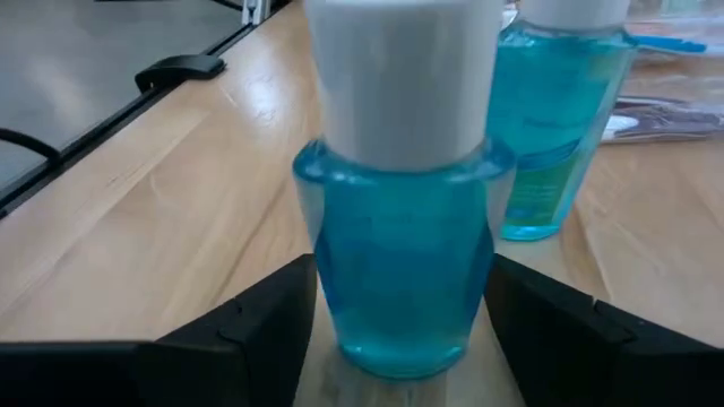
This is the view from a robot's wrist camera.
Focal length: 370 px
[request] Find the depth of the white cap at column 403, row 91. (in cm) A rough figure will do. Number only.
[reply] 5
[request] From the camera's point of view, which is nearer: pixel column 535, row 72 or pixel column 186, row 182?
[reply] pixel column 535, row 72
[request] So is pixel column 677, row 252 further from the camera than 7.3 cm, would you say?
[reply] Yes
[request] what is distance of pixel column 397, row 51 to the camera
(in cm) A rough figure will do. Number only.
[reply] 5
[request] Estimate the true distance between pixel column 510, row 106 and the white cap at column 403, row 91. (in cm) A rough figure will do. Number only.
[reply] 6
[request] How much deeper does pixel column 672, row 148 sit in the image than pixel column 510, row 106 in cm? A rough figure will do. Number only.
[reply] 7
